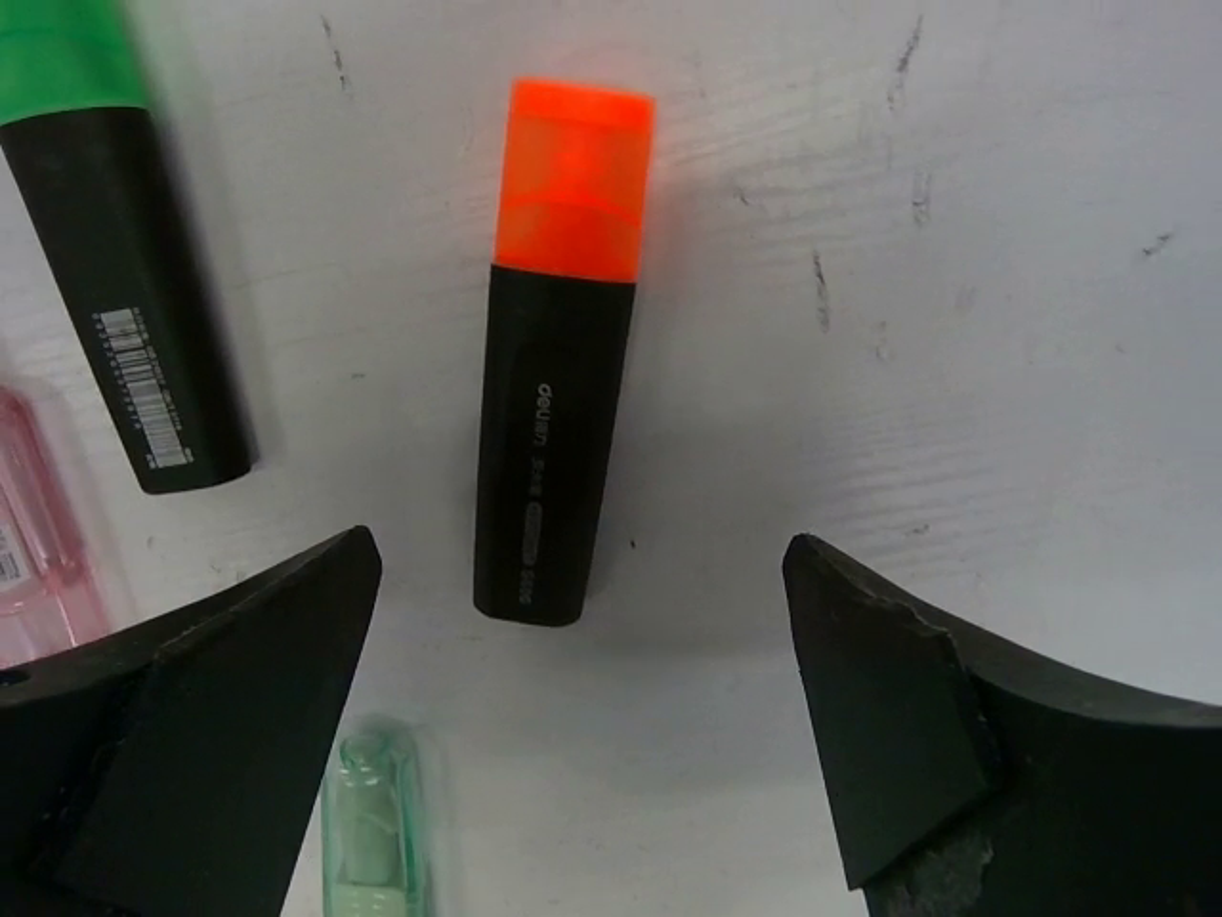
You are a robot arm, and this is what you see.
[INFO] the orange marker @ (579, 142) width estimate: 2.6cm.
[INFO] range the pink marker @ (52, 612) to the orange marker @ (579, 142): 15.6cm.
[INFO] physical length of the orange marker @ (579, 142): 10.3cm.
[INFO] the pink marker @ (52, 612) range from camera: 16.9cm.
